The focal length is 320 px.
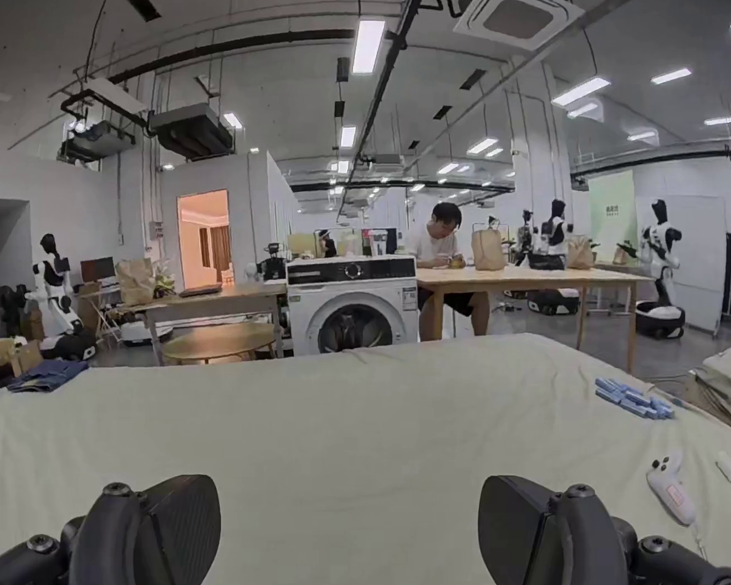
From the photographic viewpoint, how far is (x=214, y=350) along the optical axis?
4.978ft

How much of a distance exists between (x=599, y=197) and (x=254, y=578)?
18.985ft

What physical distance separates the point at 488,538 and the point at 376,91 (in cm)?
590.8

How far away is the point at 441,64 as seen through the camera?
19.121 ft

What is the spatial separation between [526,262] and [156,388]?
2.312m

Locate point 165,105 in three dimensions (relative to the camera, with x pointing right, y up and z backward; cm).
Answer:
(-386.8, 392.3, -483.8)

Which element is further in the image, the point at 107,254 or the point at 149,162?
the point at 149,162

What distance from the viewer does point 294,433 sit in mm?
507

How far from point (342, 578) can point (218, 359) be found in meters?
1.420

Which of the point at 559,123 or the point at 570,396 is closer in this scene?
the point at 570,396

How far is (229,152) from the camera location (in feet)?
18.742

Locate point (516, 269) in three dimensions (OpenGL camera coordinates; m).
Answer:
(0.956, 0.168, -1.871)

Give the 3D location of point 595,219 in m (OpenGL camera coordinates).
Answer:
(3.713, 1.293, -4.209)

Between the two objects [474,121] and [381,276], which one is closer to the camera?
[381,276]

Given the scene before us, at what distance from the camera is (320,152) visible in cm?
797.5

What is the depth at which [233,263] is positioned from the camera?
5951mm

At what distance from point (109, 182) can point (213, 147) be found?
220.2 cm

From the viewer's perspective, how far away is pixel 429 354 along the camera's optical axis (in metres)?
0.913

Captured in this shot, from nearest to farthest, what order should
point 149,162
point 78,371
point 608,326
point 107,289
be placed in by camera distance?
point 78,371
point 608,326
point 107,289
point 149,162

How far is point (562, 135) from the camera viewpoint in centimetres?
550.6

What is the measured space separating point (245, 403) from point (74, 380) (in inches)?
28.05

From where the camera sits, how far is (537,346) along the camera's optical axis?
0.923 metres

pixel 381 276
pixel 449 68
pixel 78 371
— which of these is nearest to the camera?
pixel 78 371
